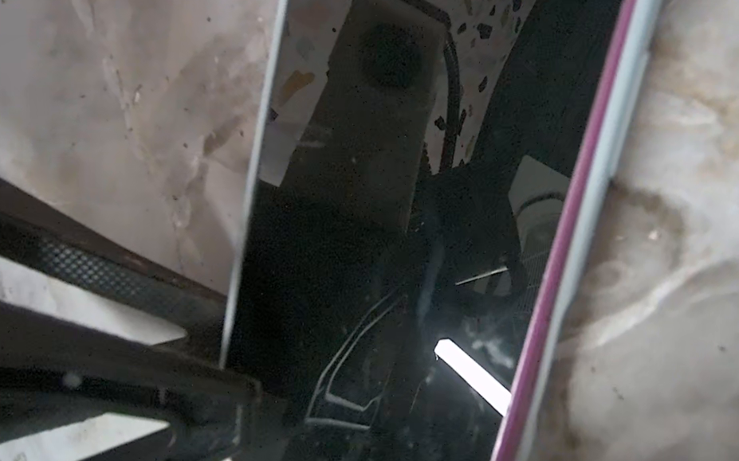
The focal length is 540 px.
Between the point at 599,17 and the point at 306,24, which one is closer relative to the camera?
the point at 599,17

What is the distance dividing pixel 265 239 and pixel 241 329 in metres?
0.021

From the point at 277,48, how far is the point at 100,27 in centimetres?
8.5

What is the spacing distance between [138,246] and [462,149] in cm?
11.3

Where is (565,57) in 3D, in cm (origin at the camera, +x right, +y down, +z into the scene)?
(3.3, -2.7, 8.5)

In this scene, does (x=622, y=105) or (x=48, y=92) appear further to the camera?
(x=48, y=92)

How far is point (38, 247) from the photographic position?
12.6cm

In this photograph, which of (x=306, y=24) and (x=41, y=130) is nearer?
(x=306, y=24)

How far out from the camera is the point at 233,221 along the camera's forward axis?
14.5cm

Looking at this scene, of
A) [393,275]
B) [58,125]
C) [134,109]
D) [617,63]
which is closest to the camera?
[617,63]

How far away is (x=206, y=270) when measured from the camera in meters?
0.152

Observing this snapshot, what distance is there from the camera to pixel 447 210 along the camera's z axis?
9.8cm

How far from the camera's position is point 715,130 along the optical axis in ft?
0.255

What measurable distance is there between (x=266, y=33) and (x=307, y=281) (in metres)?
0.058

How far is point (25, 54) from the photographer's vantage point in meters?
0.203

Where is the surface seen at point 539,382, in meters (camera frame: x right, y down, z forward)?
(0.030, 0.025, 0.090)

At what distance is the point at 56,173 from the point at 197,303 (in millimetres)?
92

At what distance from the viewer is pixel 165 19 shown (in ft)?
0.516

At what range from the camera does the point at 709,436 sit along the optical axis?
0.079m

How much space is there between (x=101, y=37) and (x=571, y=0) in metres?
0.144

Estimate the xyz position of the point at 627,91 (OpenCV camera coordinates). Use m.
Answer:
(0.042, -0.021, 0.082)

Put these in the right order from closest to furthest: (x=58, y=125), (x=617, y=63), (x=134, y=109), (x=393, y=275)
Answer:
(x=617, y=63), (x=393, y=275), (x=134, y=109), (x=58, y=125)

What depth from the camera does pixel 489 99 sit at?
9.4 cm
